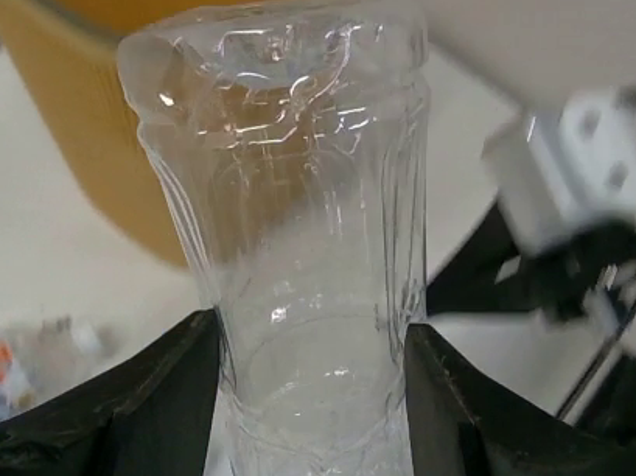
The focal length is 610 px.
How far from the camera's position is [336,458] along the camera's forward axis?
16.4cm

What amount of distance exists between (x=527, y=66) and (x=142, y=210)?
0.483 meters

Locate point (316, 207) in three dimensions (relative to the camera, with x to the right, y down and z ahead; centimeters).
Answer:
(0.0, -0.7, 15.1)

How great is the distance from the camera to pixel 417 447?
0.385 ft

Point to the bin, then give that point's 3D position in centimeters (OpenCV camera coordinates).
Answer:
(56,89), at (-16.4, -9.3, 39.2)

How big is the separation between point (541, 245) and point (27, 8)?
11.48 inches

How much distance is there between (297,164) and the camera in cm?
14.7

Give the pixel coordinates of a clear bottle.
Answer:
[282,184]

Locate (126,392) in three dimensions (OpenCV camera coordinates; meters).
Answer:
(-0.030, 0.024, 0.094)

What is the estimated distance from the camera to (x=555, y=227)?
198 mm

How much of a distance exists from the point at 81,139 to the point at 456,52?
0.512 m

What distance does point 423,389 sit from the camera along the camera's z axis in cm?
11.1

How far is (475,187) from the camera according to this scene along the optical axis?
0.693 m

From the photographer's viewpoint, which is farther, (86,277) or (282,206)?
(86,277)

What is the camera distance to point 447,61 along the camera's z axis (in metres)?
0.792

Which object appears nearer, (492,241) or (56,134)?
(492,241)

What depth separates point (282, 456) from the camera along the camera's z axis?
162 millimetres

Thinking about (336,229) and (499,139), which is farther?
(499,139)

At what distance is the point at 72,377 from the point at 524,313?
381 mm
